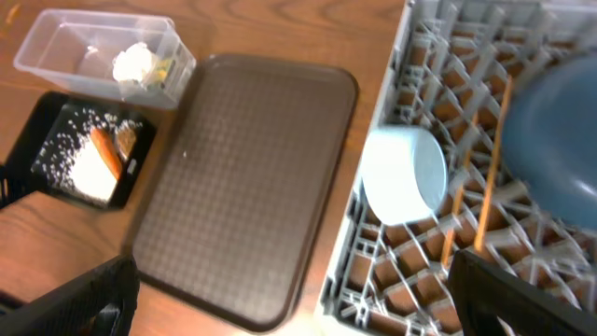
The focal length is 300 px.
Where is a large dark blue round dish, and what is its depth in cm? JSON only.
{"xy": [550, 125], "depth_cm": 30.9}
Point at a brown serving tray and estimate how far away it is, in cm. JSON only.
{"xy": [230, 218], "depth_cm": 46.7}
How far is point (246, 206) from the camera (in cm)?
46.6
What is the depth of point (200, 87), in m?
0.55
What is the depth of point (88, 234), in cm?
52.5
